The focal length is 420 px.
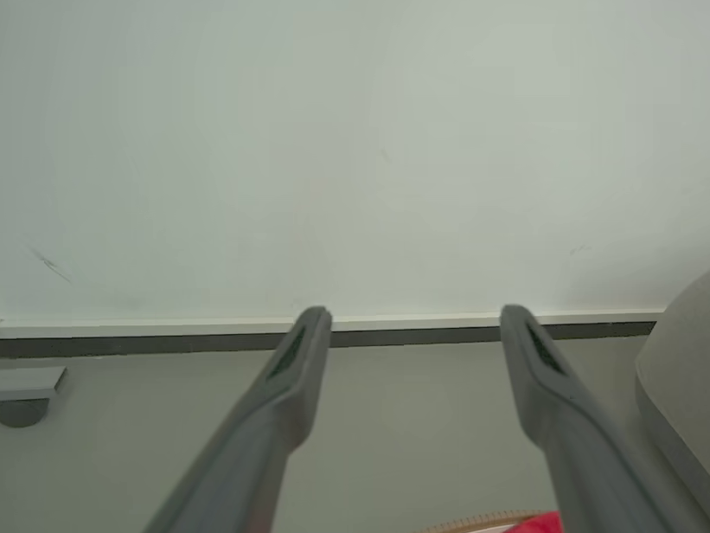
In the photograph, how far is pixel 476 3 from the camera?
1.694 ft

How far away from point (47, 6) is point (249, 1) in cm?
21.9

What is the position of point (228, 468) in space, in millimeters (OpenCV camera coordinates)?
(-20, 32, 69)

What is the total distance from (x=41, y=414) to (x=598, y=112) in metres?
0.920

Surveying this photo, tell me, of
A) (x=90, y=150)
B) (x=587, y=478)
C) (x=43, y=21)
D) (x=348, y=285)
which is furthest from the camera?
(x=348, y=285)

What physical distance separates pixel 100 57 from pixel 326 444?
1.886 feet

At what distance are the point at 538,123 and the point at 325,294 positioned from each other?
42.9 centimetres

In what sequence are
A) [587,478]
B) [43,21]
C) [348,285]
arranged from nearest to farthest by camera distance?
[587,478]
[43,21]
[348,285]

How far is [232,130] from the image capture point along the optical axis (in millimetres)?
580

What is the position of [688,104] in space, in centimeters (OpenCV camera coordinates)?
(50.8, -25.1, 59.0)

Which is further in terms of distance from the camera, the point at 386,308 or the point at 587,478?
the point at 386,308

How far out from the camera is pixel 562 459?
69 millimetres

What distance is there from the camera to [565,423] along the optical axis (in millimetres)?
71

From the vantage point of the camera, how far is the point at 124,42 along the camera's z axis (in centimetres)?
52.1

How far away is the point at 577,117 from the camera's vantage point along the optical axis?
59.5 centimetres

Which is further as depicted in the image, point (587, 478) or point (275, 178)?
point (275, 178)

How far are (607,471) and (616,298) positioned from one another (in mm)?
877

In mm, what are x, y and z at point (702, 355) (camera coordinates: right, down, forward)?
(440, 112, 478)

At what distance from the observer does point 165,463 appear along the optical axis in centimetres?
59.0

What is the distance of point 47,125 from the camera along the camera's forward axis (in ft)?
1.849

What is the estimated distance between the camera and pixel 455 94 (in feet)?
1.874

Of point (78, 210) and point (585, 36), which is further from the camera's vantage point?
point (78, 210)

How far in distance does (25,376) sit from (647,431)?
92.3 cm
